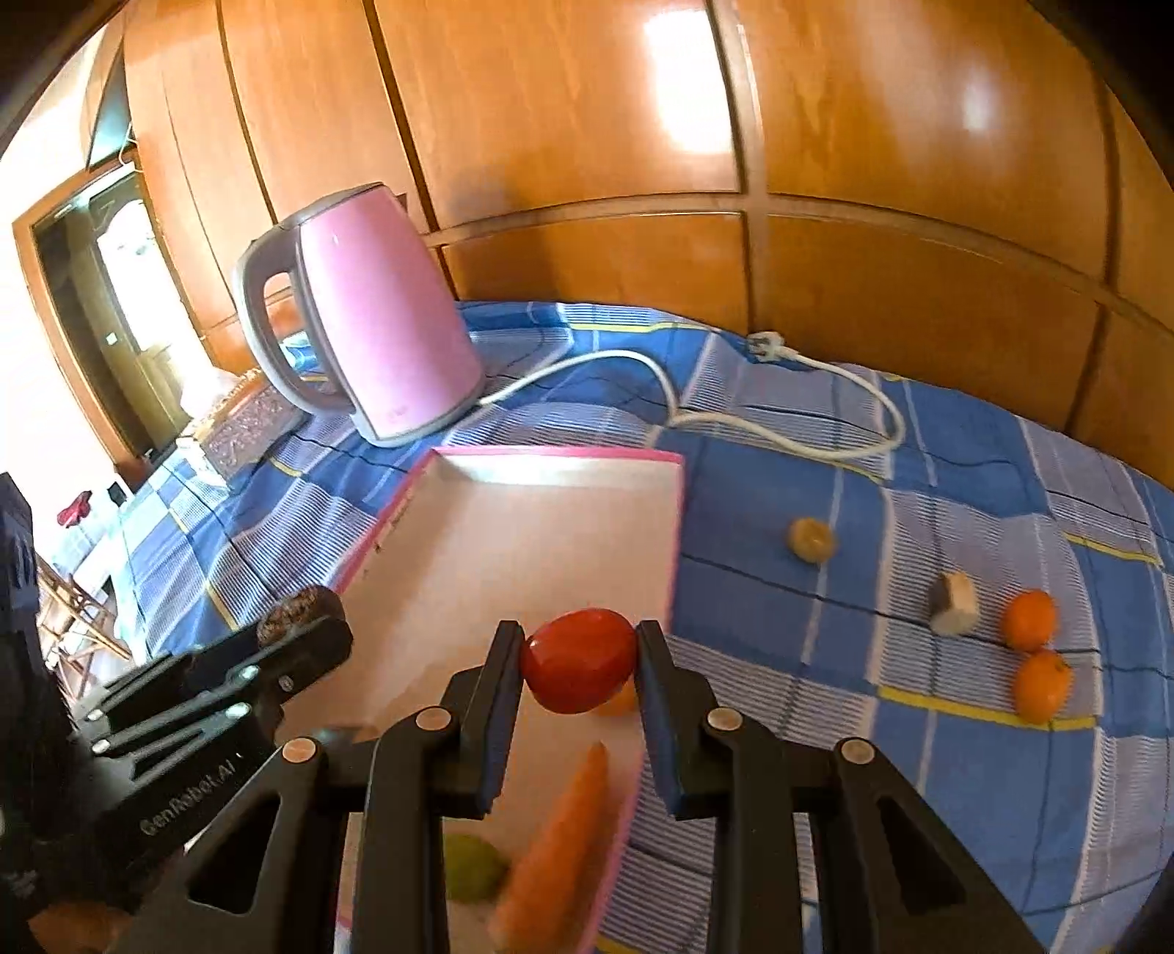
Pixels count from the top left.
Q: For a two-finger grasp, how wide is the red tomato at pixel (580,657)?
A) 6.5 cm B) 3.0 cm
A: B)
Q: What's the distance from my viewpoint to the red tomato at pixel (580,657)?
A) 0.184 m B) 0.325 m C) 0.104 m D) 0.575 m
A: C)
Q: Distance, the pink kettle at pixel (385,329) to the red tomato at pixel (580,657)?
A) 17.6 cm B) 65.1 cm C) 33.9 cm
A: C)
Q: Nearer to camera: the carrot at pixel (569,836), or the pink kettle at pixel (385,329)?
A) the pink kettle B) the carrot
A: B)
